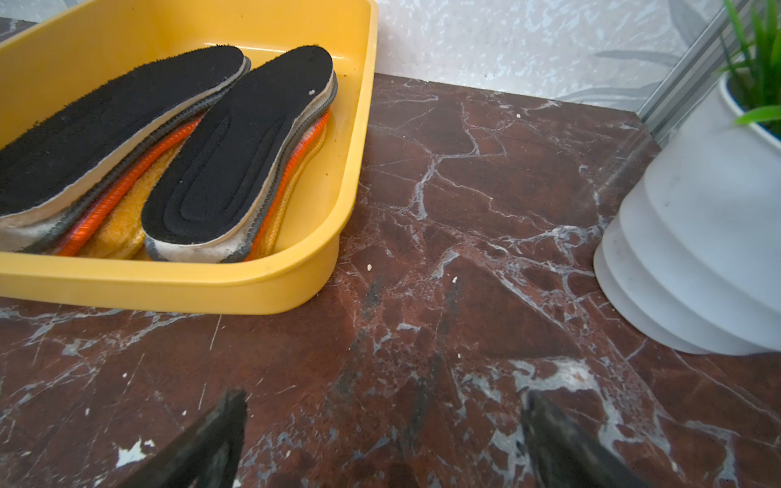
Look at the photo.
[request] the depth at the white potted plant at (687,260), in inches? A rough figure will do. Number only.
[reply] 6
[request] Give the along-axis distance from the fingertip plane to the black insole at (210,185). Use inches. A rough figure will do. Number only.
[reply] 4
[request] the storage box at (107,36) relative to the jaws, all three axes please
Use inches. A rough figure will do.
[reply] left 10, up 5 and forward 9
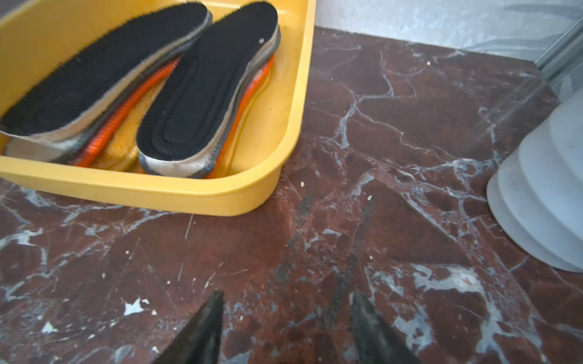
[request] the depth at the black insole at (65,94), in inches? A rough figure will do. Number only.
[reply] 7
